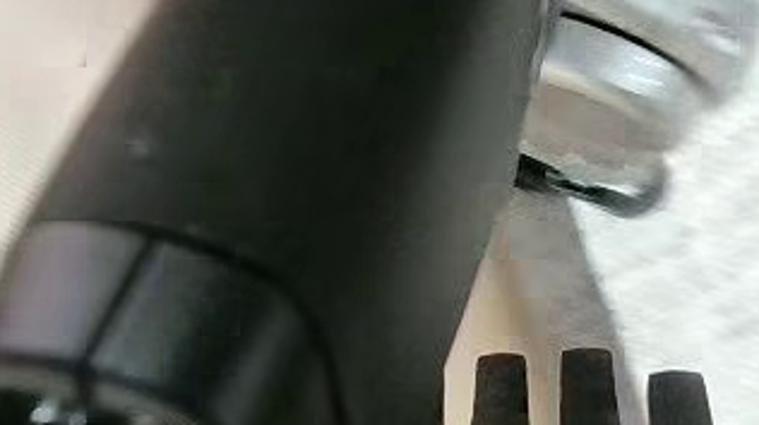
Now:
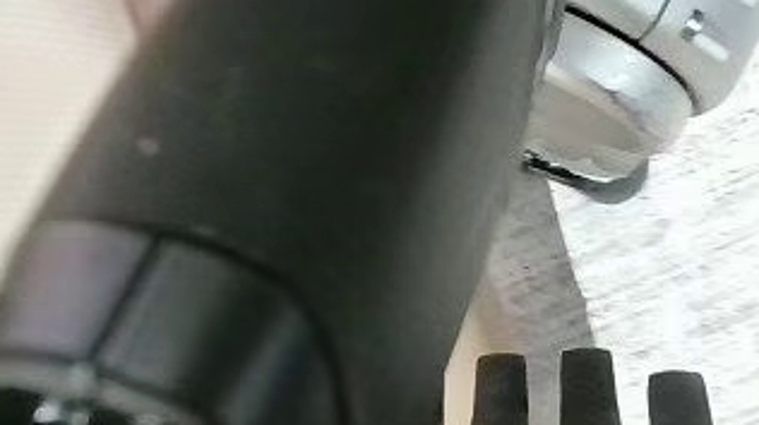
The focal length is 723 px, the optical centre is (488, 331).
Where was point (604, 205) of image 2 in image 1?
[627, 219]
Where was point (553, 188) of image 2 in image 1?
[576, 205]
